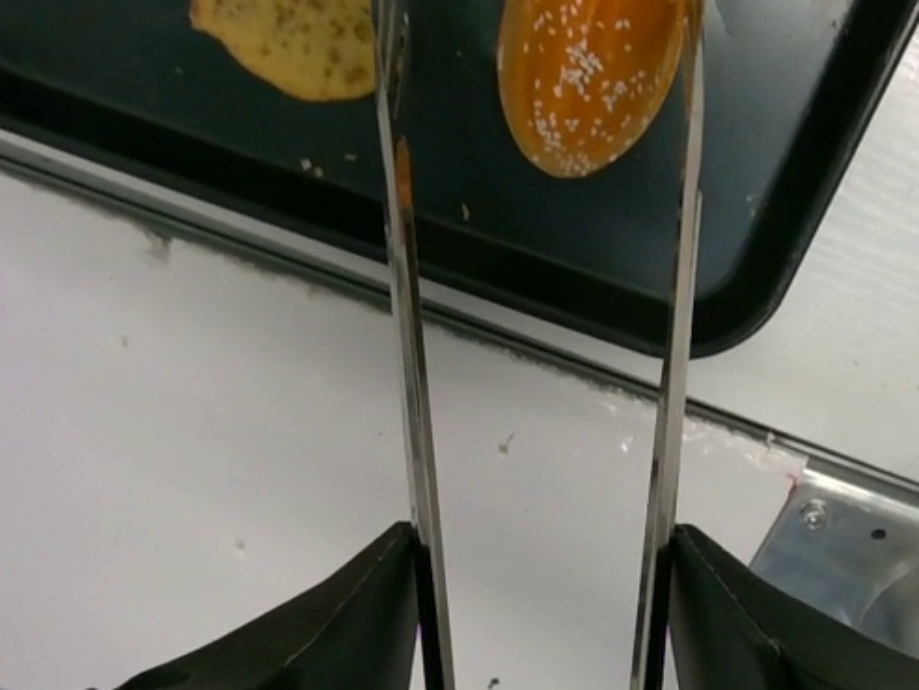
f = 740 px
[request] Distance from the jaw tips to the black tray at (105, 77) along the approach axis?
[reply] Around 20.2cm
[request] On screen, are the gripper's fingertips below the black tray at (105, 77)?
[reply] Yes
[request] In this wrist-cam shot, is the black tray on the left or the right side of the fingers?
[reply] Left
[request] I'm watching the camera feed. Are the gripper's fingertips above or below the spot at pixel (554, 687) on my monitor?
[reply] Above
